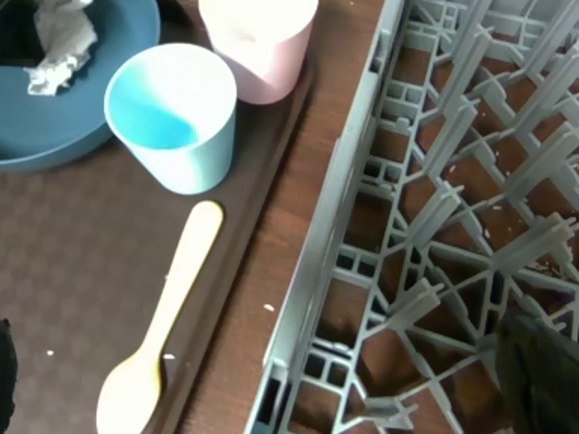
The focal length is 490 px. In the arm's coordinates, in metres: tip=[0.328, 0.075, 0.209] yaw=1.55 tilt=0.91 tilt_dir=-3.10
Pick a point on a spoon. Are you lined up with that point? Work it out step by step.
Spoon: at (131, 386)
Going straight down, the gripper lands at: (268, 399)
Error right in the picture ≈ -0.085 m
Error up in the picture ≈ 0.011 m
Picture right, in the arm's axes = (cos(yaw), sin(yaw)) = (cos(1.55), sin(1.55)) = (0.021, 1.000)
Picture up, in the arm's axes = (-sin(yaw), cos(yaw)) = (-1.000, 0.021)
Move = error right × picture right + error up × picture up = -0.085 × (0.021, 1.000) + 0.011 × (-1.000, 0.021) = (-0.013, -0.085) m
New position = tip + move = (0.328, 0.075) + (-0.013, -0.085) = (0.315, -0.010) m
Distance to move = √((-0.013)² + (-0.085)²) = 0.086 m
Lined up (within 0.02 m)? 0.086 ≥ 0.02, so no
